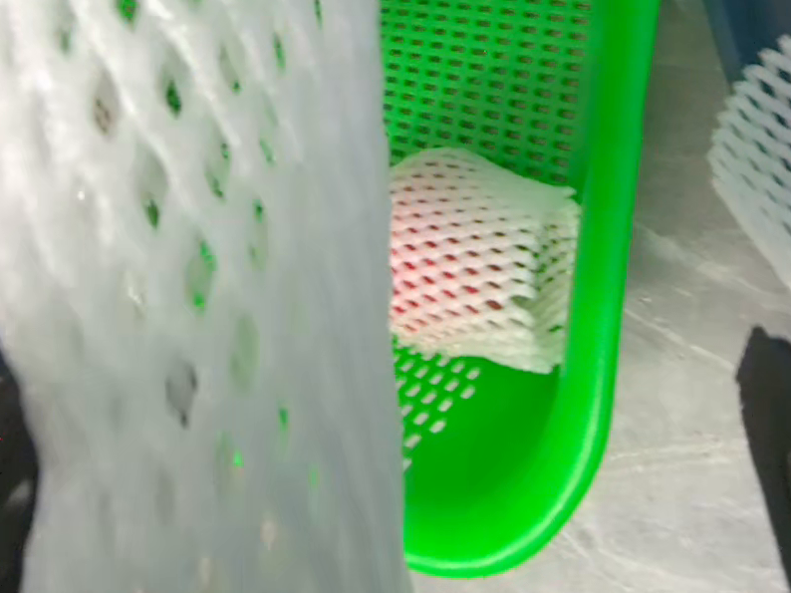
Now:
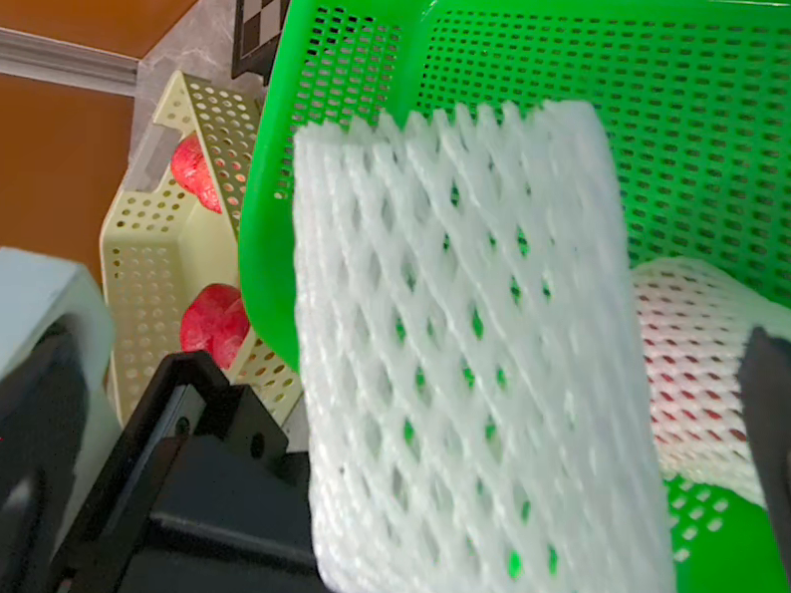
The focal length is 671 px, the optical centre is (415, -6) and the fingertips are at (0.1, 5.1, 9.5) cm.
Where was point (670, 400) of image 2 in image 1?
[432, 283]
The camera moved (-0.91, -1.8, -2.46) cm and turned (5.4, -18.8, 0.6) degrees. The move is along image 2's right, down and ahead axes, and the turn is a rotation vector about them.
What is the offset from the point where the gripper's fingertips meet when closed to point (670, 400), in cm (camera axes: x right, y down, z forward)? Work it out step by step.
In image 1: (432, 283)
Lens distortion: small, but non-square pixels can throw off triangulation
Depth by eye: about 24.1 cm
Right of the camera: about 9.2 cm
Down from the camera: about 13.6 cm
Offset = (right, down, depth) - fingertips = (9.2, 13.6, 24.1) - (0.1, 5.1, 9.5) = (9.1, 8.5, 14.6) cm
If I closed now, would that point be between the fingertips? no
